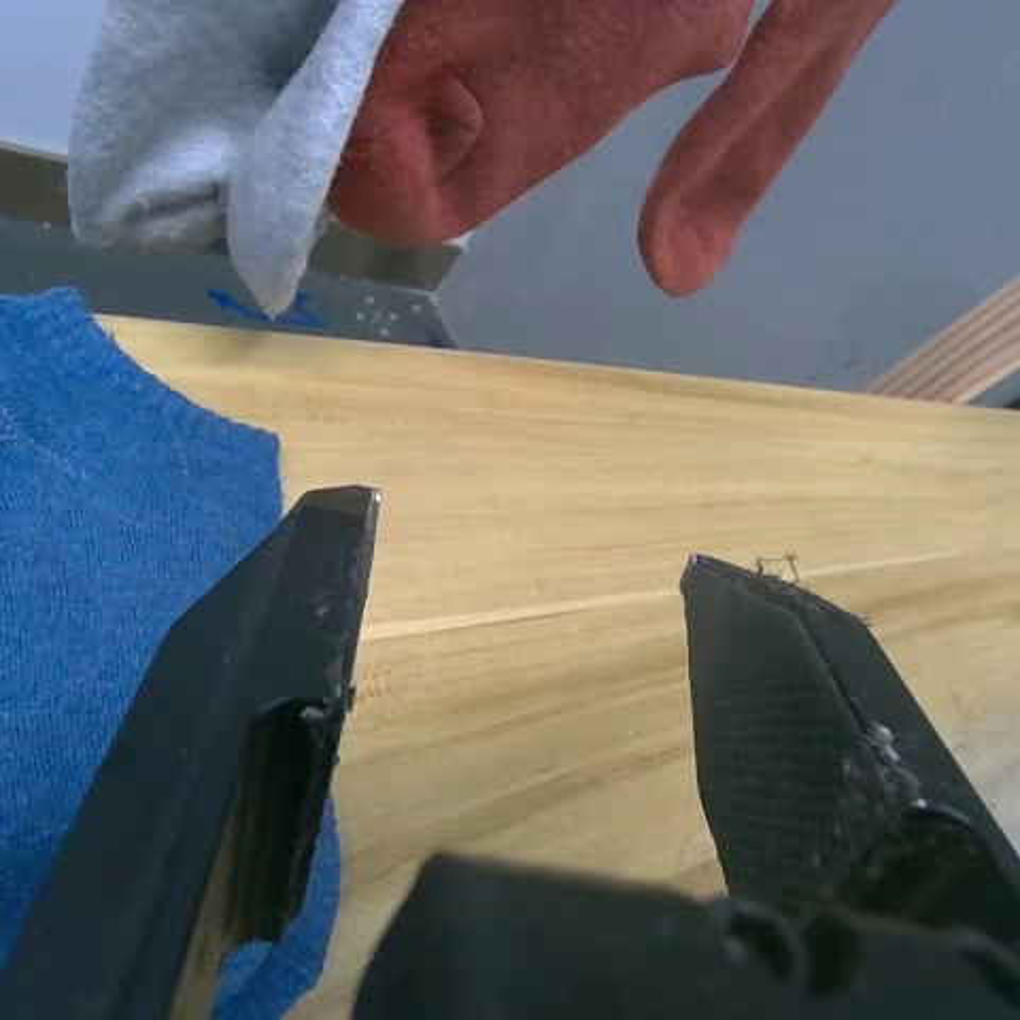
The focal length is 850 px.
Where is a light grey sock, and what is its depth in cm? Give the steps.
Location: (217, 105)
Edge pixels: (88, 70), (338, 158)
Size in pixels = sqrt((338 - 88)**2 + (158 - 70)**2) = 265 px
True size ~ 5.6 cm
Depth = focal length * true size / size in pixels = 850 * 5.6 / 265 = 18.0 cm
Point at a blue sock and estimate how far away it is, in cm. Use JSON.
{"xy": [58, 500], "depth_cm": 18.5}
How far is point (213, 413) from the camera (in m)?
0.220
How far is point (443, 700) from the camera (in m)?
0.242
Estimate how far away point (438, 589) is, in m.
0.262
